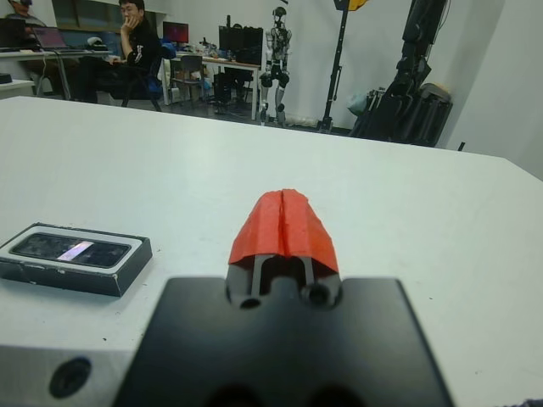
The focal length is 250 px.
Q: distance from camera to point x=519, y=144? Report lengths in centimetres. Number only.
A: 146.2
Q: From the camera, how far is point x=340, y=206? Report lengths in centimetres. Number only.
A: 34.6
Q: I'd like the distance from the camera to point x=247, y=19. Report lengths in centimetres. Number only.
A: 295.8
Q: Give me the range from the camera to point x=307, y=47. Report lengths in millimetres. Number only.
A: 2709
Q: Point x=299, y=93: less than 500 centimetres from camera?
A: Yes
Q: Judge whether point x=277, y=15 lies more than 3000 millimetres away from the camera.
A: No
